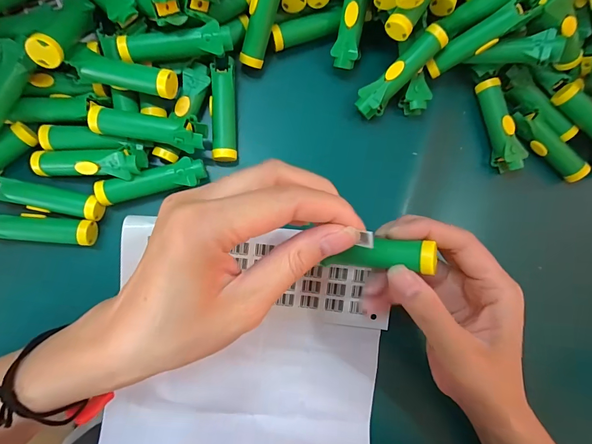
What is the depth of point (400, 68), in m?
0.262
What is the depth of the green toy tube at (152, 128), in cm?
25.1
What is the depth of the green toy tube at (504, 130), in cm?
29.5
